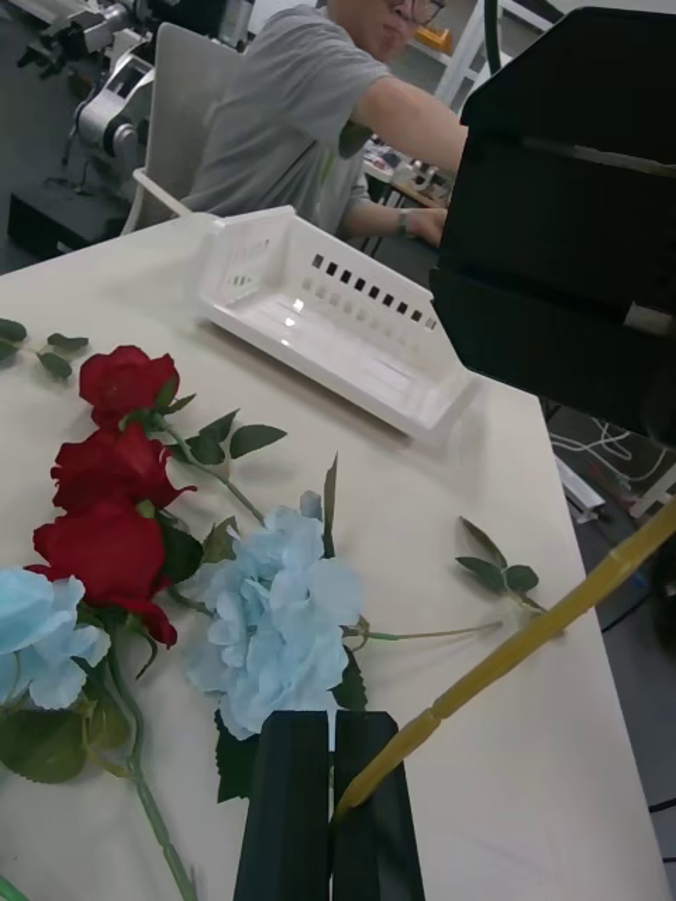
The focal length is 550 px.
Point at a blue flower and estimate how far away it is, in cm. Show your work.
Position in the image: (38, 637)
Edges: (54, 583), (54, 708)
Size in the image = 708 - 583 = 125 px
Physical size ≈ 5.9 cm
Distance from the camera = focal length · physical size / size in the image = 550 · 5.9 / 125 = 26.0 cm
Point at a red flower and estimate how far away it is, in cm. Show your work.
Position in the image: (113, 386)
Edges: (86, 400), (169, 356)
Size in the image = √((169 - 86)² + (400 - 356)²) = 94 px
Physical size ≈ 7.9 cm
Distance from the camera = focal length · physical size / size in the image = 550 · 7.9 / 94 = 46.2 cm
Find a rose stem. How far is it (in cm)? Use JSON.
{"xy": [144, 793], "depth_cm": 27.4}
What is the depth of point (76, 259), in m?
0.68
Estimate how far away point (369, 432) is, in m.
0.67
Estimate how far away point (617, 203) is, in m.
0.10
